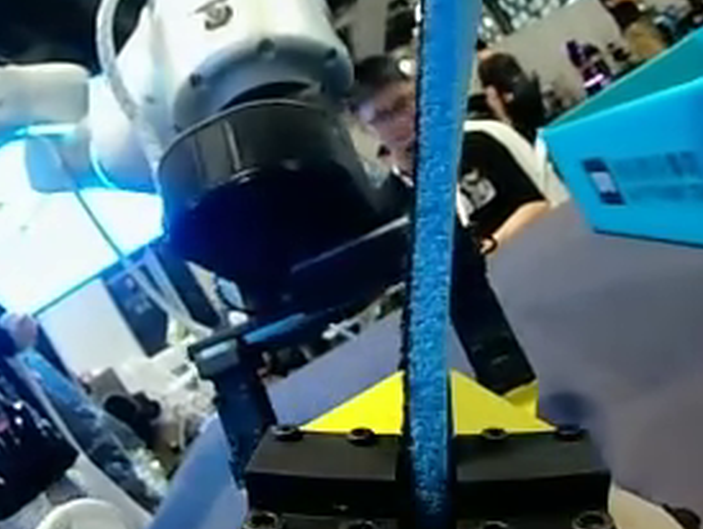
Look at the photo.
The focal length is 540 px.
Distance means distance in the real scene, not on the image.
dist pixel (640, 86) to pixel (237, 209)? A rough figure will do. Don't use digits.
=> sixty-three centimetres
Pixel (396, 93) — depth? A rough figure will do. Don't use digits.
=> one hundred twenty-five centimetres
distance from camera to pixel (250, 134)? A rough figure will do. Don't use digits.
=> sixteen centimetres
